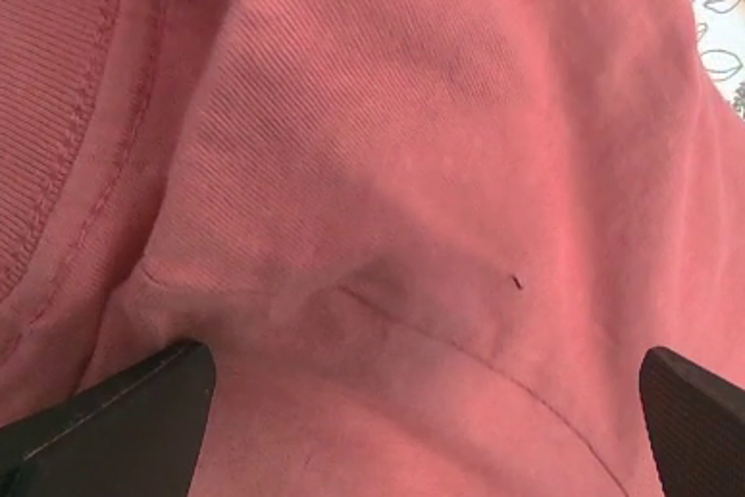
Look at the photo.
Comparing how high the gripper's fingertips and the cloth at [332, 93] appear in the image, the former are lower.
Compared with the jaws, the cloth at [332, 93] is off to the left.
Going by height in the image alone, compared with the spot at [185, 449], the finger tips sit higher.
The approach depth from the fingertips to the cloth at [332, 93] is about 3 cm.
